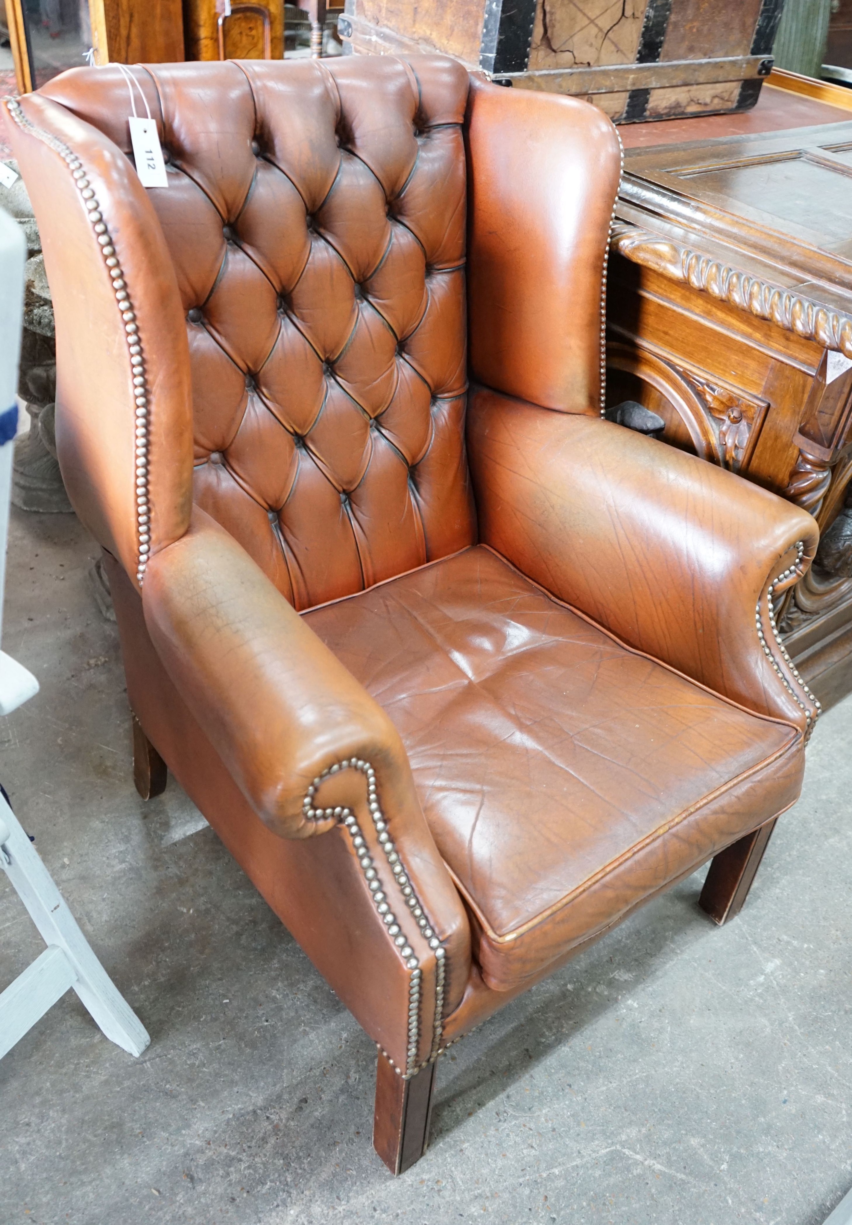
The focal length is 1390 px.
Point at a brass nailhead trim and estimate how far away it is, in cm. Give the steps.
Position in the image: (387, 909)
Edge pixels: (341, 762), (437, 1056)
Size in the image = sqrt((437 - 341)^2 + (1056 - 762)^2) = 309 px
Physical size: about 26.6 cm
Depth = focal length * physical size / size in the image = 1390 * 26.6 / 309 = 119.7 cm
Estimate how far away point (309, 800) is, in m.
1.129
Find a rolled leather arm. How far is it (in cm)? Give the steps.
Position in the image: (645, 543)
Edge pixels: (468, 418), (817, 705)
Size in the image = sqrt((817 - 468)^2 + (705 - 418)^2) = 452 px
Physical size: about 49.1 cm
Depth = focal length * physical size / size in the image = 1390 * 49.1 / 452 = 151.0 cm
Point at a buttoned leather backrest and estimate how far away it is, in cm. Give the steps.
Position in the image: (318, 301)
Edge pixels: (269, 61), (367, 586)
Size in the image = sqrt((367 - 269)^2 + (586 - 61)^2) = 534 px
Physical size: about 57.5 cm
Depth = focal length * physical size / size in the image = 1390 * 57.5 / 534 = 149.7 cm
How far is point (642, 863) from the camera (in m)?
1.306
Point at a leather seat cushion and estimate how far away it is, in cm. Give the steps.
Position in the image: (552, 752)
Edge pixels: (349, 598), (695, 866)
Size in the image = sqrt((695 - 349)^2 + (866 - 598)^2) = 438 px
Physical size: about 44.0 cm
Depth = focal length * physical size / size in the image = 1390 * 44.0 / 438 = 139.6 cm
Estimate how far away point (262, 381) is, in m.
1.485
